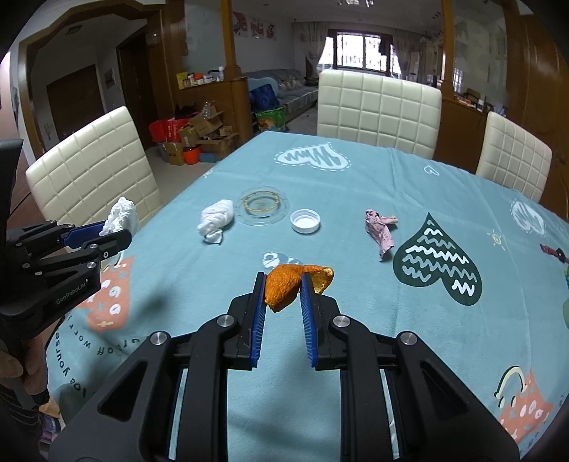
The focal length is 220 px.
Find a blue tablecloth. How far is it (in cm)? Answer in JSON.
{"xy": [370, 305], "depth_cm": 21.1}
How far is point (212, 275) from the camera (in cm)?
25.0
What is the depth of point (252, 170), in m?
0.435
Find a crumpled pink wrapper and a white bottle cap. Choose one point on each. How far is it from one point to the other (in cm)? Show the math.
Crumpled pink wrapper: pixel (381, 227), depth ≈ 26.3 cm
White bottle cap: pixel (305, 220), depth ≈ 30.8 cm
Offset across the image ≈ 9.5 cm
Depth offset = 30.8 - 26.3 = 4.5 cm
Total distance = √(offset across the image² + depth offset²) = √(9.5² + 4.5²) = 10.5 cm
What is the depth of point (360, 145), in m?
0.528
